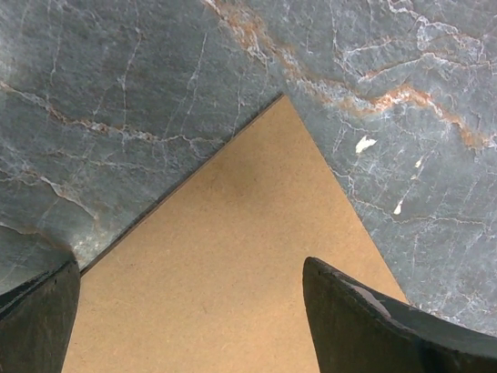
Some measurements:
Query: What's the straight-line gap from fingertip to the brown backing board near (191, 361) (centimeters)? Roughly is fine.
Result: The fingertips are 7 centimeters from the brown backing board near (191, 361).
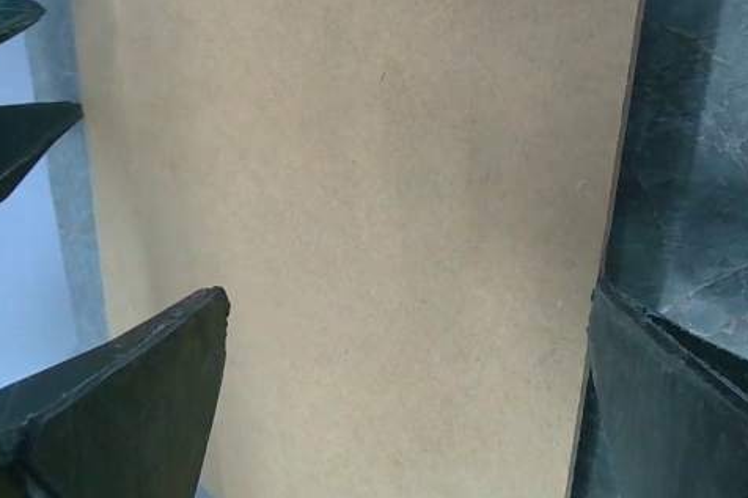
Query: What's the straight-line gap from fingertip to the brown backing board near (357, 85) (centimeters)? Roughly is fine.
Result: The fingertips are 10 centimeters from the brown backing board near (357, 85).
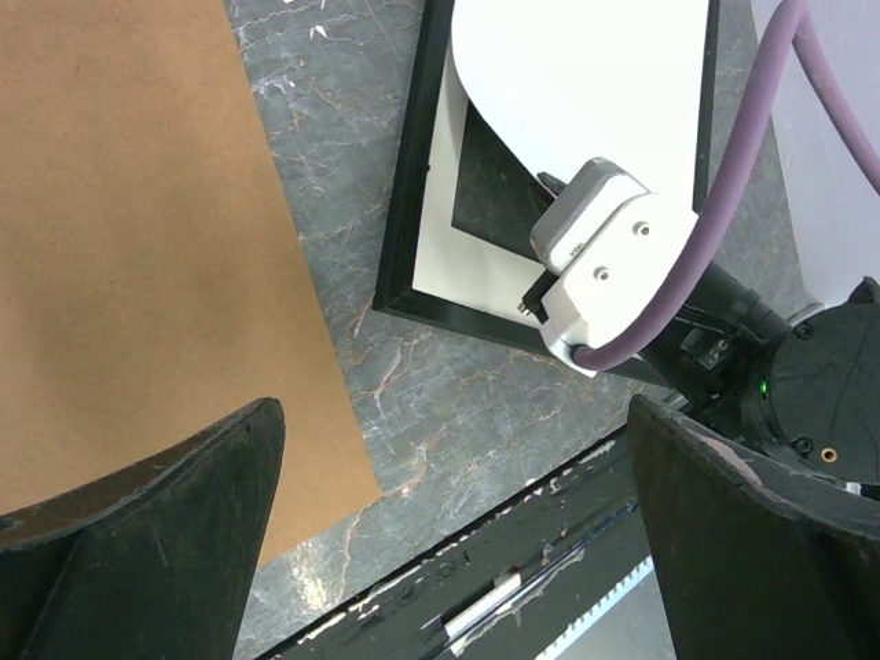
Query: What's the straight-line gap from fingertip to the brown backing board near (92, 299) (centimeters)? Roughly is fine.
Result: The fingertips are 22 centimeters from the brown backing board near (92, 299).
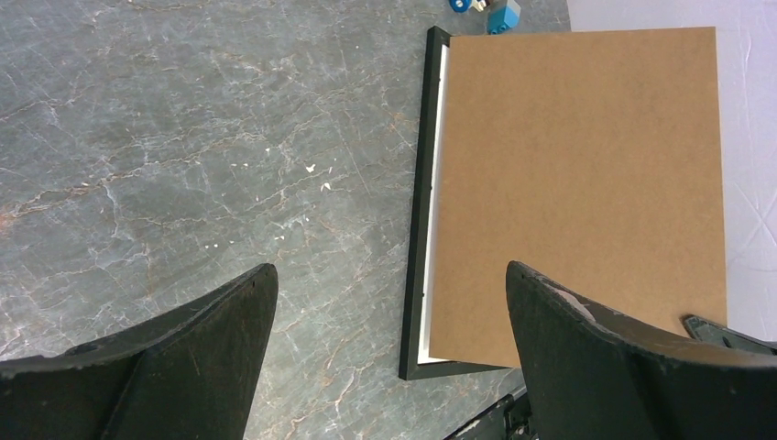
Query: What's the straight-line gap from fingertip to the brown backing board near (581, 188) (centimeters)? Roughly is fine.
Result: The fingertips are 37 centimeters from the brown backing board near (581, 188).
